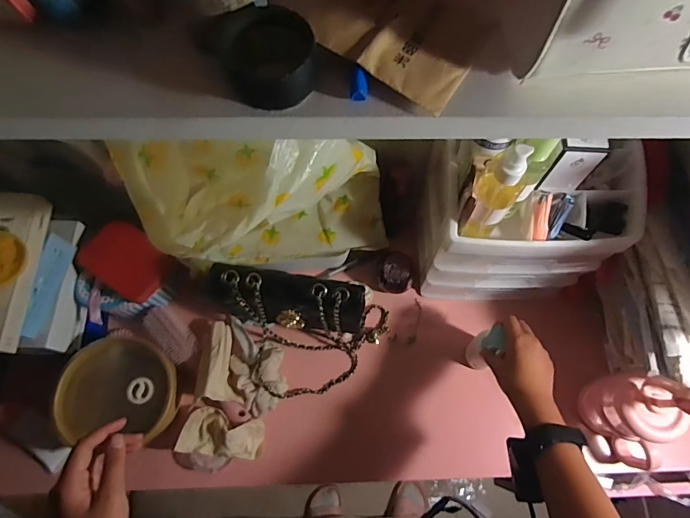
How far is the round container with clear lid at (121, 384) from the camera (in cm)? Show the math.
Opposite edges: (53, 392), (176, 392)
Physical size ≈ 17.2 cm
Size in pixels = 176 − 53 = 123 px
Focal length ≈ 420 px
Depth = focal length × physical size / size in pixels = 420 × 17.2 / 123 = 58.7 cm
